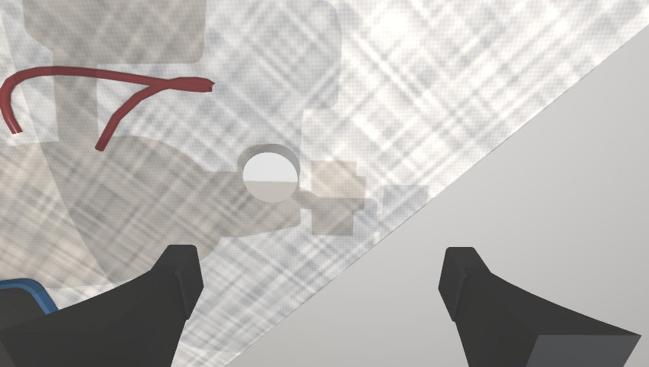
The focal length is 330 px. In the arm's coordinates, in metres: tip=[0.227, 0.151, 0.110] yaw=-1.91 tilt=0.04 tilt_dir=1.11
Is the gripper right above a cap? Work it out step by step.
Cap: at (272, 173)
Going straight down, the gripper lands at: (327, 182)
Offset right in the image ≈ -0.027 m
Offset up in the image ≈ 0.011 m
Image right, in the arm's axes = (cos(yaw), sin(yaw)) = (cos(-1.91), sin(-1.91)) = (-0.333, -0.943)
Image up, in the arm's axes = (-sin(yaw), cos(yaw)) = (0.943, -0.333)
Move = offset right × image right + offset up × image up = -0.027 × (-0.333, -0.943) + 0.011 × (0.943, -0.333) = (0.019, 0.022) m
Goal = tip + move = (0.227, 0.151) + (0.019, 0.022) = (0.246, 0.173) m
Distance to move = √(0.019² + 0.022²) = 0.029 m
Lined up (within 0.02 m)? 0.029 ≥ 0.02, so no
